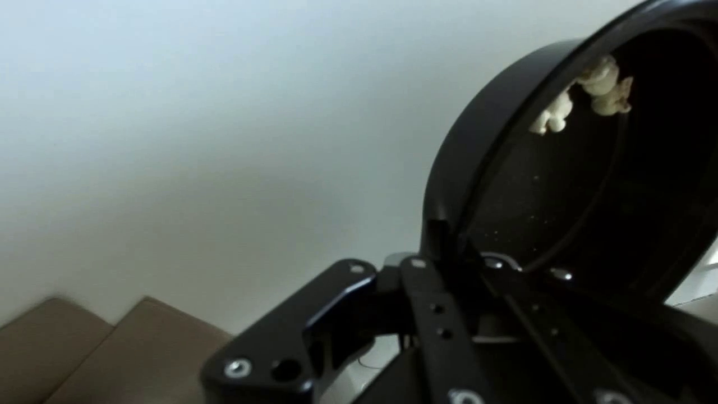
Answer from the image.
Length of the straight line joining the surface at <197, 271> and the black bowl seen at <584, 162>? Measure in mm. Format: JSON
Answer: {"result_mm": 231}
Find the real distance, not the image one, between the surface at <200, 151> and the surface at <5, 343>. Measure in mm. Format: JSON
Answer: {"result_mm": 163}
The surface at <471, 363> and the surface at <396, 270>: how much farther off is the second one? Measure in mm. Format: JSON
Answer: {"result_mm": 49}
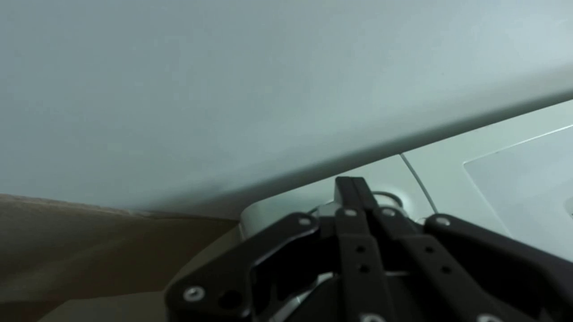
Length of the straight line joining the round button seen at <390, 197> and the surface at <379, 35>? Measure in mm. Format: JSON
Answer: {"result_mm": 89}
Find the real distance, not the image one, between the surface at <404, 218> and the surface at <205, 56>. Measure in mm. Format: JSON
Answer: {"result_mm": 94}
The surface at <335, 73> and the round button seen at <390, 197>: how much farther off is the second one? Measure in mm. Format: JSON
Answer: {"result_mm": 37}
